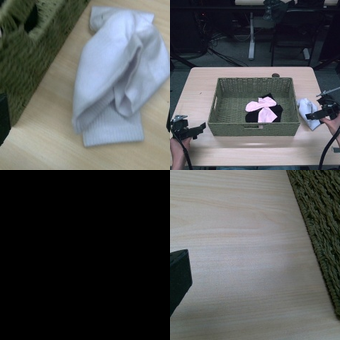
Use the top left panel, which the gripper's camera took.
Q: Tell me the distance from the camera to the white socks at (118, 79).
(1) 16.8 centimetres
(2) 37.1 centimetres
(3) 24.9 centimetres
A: 1
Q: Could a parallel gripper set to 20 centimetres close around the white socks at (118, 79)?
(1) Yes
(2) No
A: 1
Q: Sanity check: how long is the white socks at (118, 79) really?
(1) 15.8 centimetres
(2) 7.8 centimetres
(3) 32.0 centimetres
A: 1
